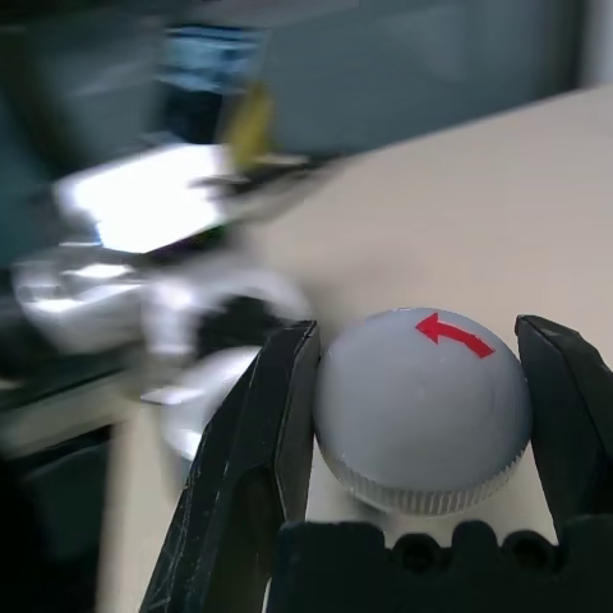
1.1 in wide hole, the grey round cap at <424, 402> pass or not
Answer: nope
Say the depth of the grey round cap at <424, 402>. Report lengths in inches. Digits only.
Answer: 4.0
